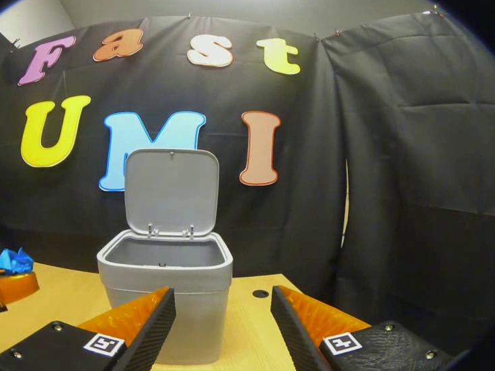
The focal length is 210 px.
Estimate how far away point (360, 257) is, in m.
0.649
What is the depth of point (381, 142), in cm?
57.2
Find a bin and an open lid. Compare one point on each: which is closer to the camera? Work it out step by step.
Bin: pixel (191, 316), depth ≈ 27.6 cm
Open lid: pixel (170, 190), depth ≈ 42.6 cm
Depths: 27.6 < 42.6
Closer to the camera: bin
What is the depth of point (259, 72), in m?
0.709
